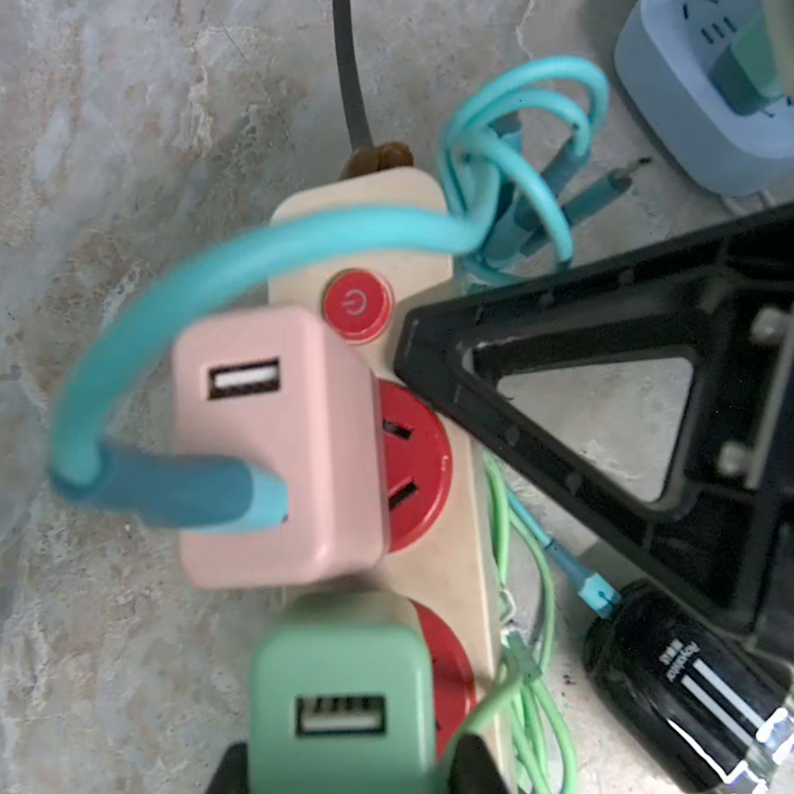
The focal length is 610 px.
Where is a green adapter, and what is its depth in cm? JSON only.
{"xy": [344, 785], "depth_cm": 7.9}
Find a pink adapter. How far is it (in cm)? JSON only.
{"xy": [272, 384], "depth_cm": 9.8}
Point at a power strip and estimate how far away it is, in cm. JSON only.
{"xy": [362, 290], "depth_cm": 13.8}
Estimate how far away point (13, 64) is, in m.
0.285
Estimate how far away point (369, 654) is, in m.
0.082
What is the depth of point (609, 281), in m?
0.118
